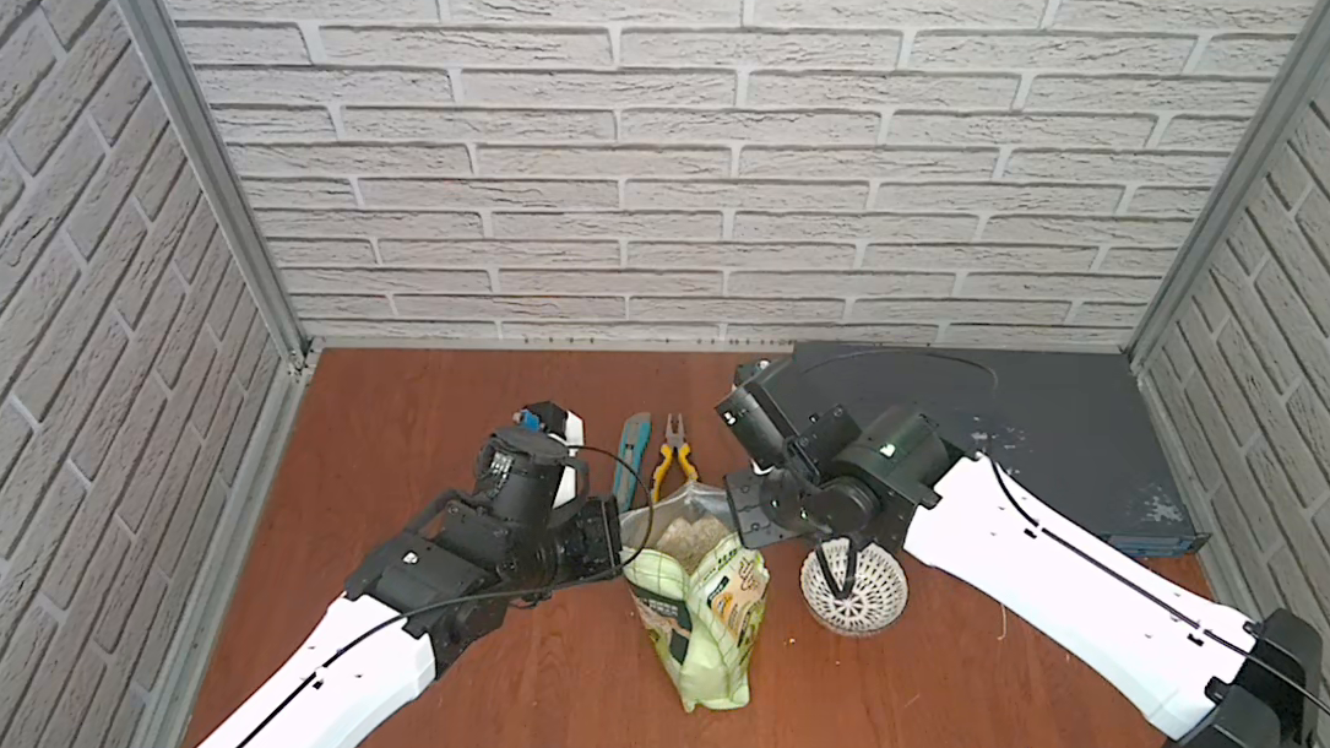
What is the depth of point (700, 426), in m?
1.146
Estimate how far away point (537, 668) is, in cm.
93.6
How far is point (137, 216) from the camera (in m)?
0.909
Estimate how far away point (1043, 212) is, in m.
1.111
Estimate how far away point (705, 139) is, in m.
1.028
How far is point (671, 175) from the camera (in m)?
1.067
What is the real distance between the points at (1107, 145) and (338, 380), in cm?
101.1
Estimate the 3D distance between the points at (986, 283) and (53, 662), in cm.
112.8
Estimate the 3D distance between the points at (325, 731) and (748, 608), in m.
0.467
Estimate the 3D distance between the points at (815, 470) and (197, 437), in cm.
79.2
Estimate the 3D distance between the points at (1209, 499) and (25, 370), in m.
1.289
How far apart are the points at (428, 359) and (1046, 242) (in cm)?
83.9
